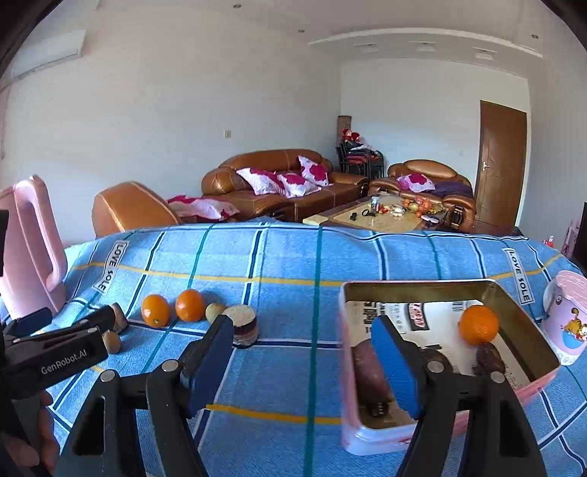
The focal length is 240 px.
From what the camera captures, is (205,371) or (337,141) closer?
(205,371)

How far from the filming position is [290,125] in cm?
315.4

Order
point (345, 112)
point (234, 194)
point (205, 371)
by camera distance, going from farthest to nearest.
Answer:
point (345, 112) > point (234, 194) > point (205, 371)

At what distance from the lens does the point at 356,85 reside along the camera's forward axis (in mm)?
3637

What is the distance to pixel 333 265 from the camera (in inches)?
10.69

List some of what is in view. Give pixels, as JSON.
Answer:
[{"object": "pink cartoon cup", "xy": [573, 317]}, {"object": "open pink tin box", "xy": [539, 338]}]

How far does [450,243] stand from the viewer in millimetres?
278

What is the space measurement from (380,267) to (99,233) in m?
1.720

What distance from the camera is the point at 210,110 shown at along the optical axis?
218.3 centimetres

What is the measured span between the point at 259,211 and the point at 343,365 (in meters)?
1.766

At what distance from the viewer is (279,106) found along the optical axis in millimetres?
2903

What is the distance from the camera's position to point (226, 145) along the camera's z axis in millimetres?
2473

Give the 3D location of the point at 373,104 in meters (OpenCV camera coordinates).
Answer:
(1.414, -2.466, 3.597)

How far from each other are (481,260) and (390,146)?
405.6 cm

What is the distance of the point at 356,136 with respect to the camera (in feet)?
12.164

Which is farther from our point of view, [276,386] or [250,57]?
[250,57]

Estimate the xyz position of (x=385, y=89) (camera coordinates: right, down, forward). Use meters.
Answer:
(1.609, -2.713, 3.353)

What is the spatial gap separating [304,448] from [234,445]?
0.047 meters
